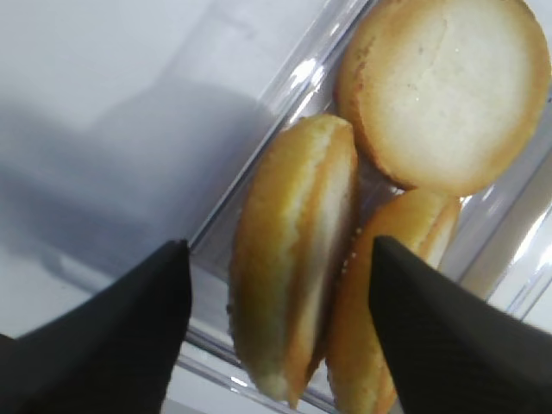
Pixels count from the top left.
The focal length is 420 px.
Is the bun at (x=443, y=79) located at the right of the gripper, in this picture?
yes
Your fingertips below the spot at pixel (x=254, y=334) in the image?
no
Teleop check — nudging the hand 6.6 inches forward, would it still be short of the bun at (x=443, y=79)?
no
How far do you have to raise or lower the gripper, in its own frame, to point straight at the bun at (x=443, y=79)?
1.9 inches up
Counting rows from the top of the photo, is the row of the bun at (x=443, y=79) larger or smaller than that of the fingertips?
smaller
